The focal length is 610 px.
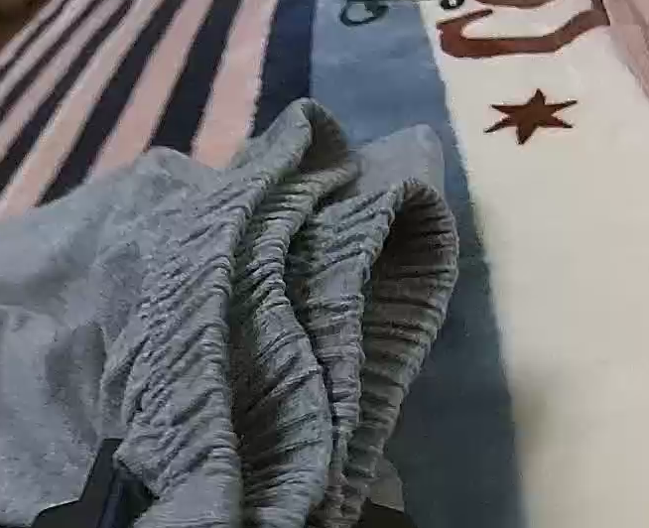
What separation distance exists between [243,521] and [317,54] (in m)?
0.297

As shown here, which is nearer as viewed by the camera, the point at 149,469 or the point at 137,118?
the point at 149,469

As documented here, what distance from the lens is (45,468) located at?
0.393 ft

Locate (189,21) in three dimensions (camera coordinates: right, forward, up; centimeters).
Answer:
(-10.3, 45.9, 19.7)

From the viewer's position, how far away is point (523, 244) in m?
0.189

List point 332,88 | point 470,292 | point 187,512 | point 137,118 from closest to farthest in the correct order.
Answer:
1. point 187,512
2. point 470,292
3. point 332,88
4. point 137,118

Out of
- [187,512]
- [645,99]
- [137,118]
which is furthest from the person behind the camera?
[137,118]

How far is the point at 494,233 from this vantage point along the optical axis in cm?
19.7

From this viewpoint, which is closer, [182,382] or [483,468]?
[182,382]

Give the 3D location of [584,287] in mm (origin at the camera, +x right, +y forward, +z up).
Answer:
(77, 170, -6)

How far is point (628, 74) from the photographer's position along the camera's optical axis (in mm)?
232

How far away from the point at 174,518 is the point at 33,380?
72 mm

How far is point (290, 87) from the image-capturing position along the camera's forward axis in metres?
0.315

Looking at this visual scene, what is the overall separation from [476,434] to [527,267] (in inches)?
2.33

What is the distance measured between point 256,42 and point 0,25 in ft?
1.833

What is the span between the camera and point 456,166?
228 millimetres

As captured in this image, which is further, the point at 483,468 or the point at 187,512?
the point at 483,468

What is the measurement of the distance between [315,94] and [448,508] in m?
0.221

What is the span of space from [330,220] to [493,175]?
11.8 cm

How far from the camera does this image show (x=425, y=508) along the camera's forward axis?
0.137 metres

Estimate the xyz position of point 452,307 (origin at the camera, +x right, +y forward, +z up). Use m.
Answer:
(0.038, 0.180, -0.012)

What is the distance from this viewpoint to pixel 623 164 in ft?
0.651

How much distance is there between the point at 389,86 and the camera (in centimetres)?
28.6
